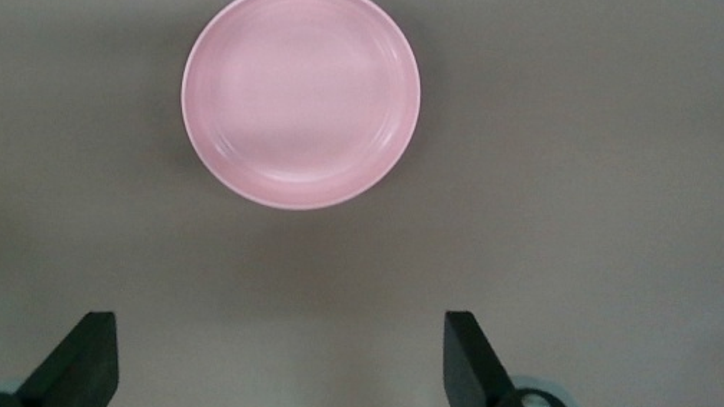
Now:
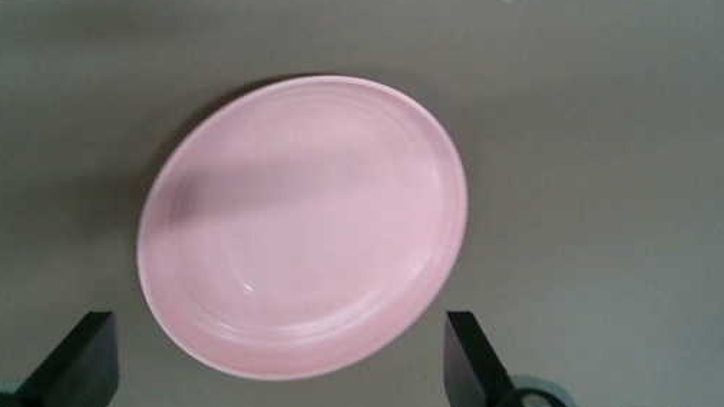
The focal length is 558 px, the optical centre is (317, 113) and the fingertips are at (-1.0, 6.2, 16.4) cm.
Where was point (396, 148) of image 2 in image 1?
[368, 44]
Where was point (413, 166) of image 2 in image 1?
[380, 59]
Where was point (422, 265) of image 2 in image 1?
[388, 138]
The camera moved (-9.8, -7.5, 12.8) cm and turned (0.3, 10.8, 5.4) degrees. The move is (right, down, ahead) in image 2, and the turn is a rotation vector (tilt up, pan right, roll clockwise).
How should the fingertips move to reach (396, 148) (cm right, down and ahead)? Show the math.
Match in image 1: (368, 44)
Lens distortion: small
Corrected for the turn = (368, 44) rotated by (-0.3, -10.8, -5.4) degrees = (256, 47)
Shift in x = 256 - 396 = -140 px
Pixels from centre = 256 - 317 = -61 px
Depth = (focal length · move right - pixels from centre · move ahead) / shift = (558 · (-9.8) - (-61) · 12.8) / (-140) = (-5468.4 - (-780.8)) / (-140) = -4687.6 / (-140) = 33.5 cm
Right of the camera = (x - centre x) · depth / focal length = (396 - 317) · 33.5 / 558 = 4.7 cm
Down from the camera = (y - centre y) · depth / focal length = (148 - 113) · 33.5 / 558 = 2.1 cm
Offset = (right, down, depth) - fingertips = (4.7, 2.1, 33.5) - (-1.0, 6.2, 16.4) = (5.7, -4.1, 17.1) cm
Between the fingers? no
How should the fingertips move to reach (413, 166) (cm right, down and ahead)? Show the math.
Match in image 1: (380, 59)
Lens distortion: small
Corrected for the turn = (380, 59) rotated by (-0.3, -10.8, -5.4) degrees = (269, 61)
Shift in x = 269 - 413 = -144 px
Pixels from centre = 269 - 317 = -48 px
Depth = (focal length · move right - pixels from centre · move ahead) / shift = (558 · (-9.8) - (-48) · 12.8) / (-144) = (-5468.4 - (-614.4)) / (-144) = -4854 / (-144) = 33.7 cm
Right of the camera = (x - centre x) · depth / focal length = (413 - 317) · 33.7 / 558 = 5.8 cm
Down from the camera = (y - centre y) · depth / focal length = (166 - 113) · 33.7 / 558 = 3.2 cm
Offset = (right, down, depth) - fingertips = (5.8, 3.2, 33.7) - (-1.0, 6.2, 16.4) = (6.8, -3.0, 17.3) cm
Between the fingers? no
